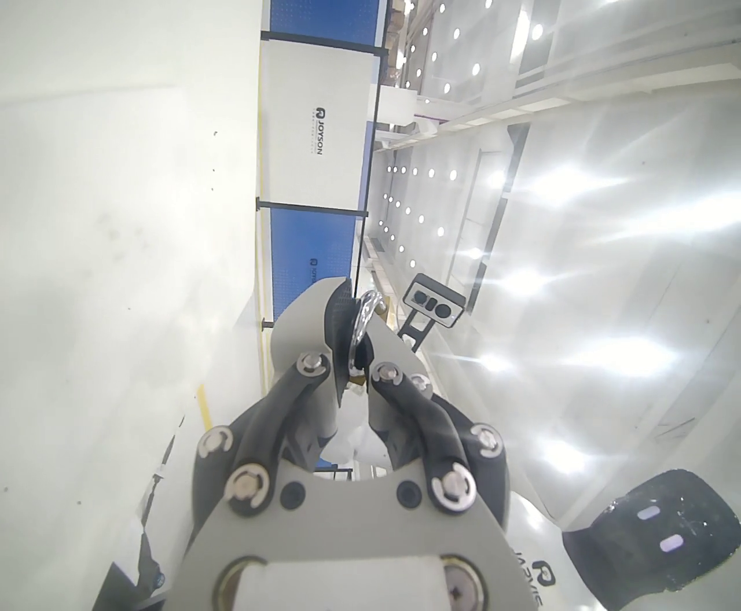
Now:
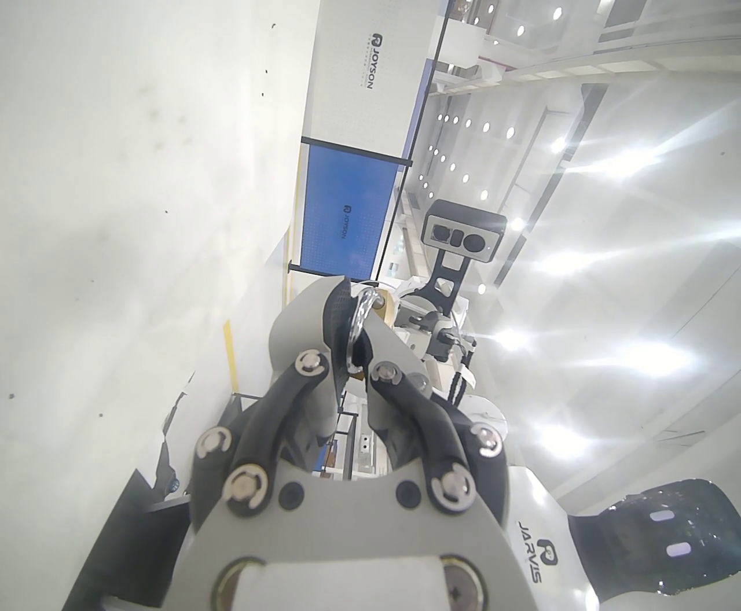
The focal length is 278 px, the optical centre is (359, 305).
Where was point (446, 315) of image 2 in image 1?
hidden
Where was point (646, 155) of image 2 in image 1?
[576, 177]
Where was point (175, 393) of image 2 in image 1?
[152, 471]
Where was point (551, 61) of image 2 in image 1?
[477, 110]
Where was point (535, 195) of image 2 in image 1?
[486, 225]
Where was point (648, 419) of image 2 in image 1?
[639, 417]
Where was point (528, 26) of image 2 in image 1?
[452, 83]
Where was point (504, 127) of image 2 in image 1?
[447, 170]
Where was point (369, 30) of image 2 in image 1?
[312, 105]
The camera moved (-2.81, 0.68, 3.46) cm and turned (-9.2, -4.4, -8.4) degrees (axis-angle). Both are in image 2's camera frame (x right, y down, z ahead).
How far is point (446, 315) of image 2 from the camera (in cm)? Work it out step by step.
In image 1: hidden, so can't triangulate
Depth ≈ 28.9 cm
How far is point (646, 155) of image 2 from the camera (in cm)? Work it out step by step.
In image 1: (576, 177)
Lens distortion: too large to triangulate
Depth ≈ 398.3 cm
